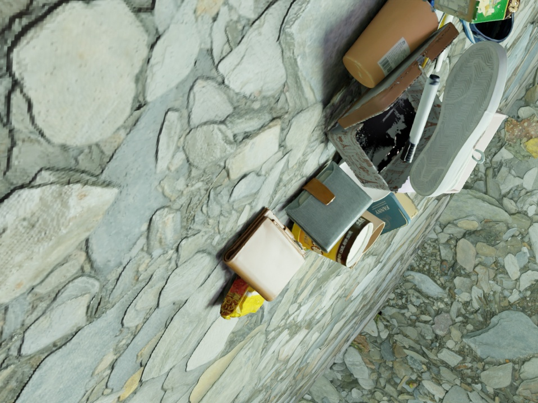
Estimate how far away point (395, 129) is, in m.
0.961
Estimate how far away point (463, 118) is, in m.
0.714
